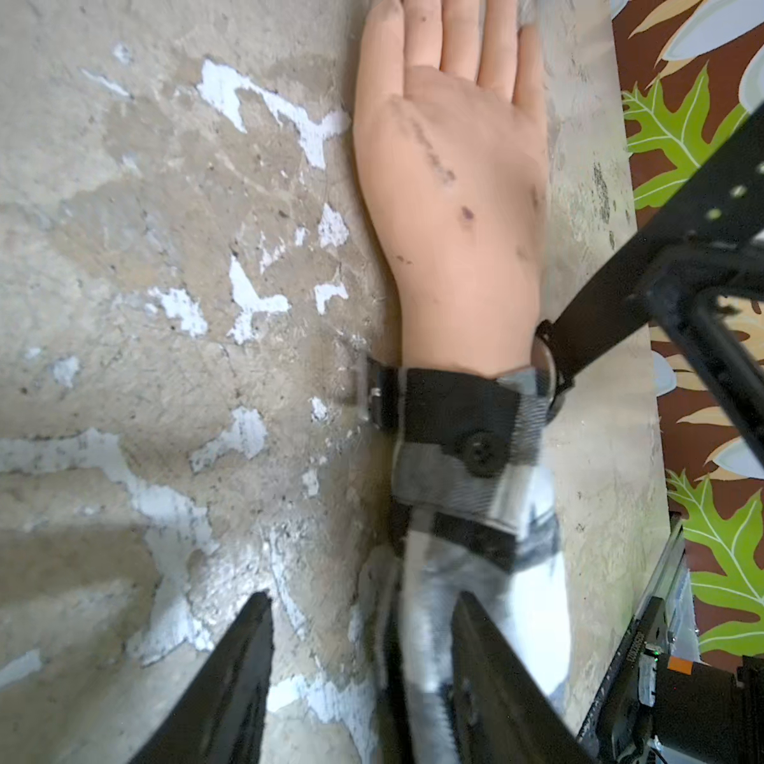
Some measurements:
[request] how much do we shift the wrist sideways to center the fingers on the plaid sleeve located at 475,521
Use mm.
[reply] 34 millimeters right.
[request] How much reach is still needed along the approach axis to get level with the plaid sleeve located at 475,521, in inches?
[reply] ~1.5 inches.
